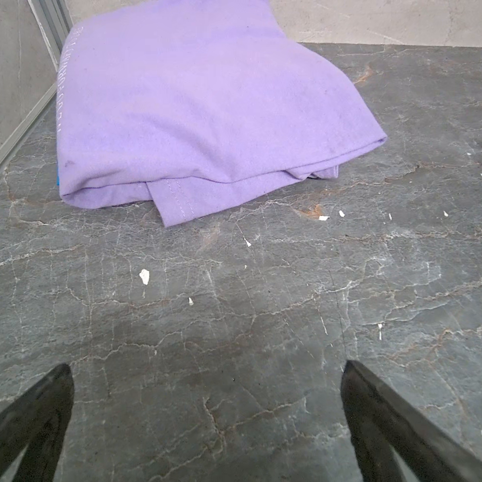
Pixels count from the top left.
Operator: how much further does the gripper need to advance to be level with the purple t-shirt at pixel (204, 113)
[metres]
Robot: Approximately 0.149 metres.
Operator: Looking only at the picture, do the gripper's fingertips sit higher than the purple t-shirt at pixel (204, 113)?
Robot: No.
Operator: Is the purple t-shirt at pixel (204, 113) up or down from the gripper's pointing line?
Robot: Up.
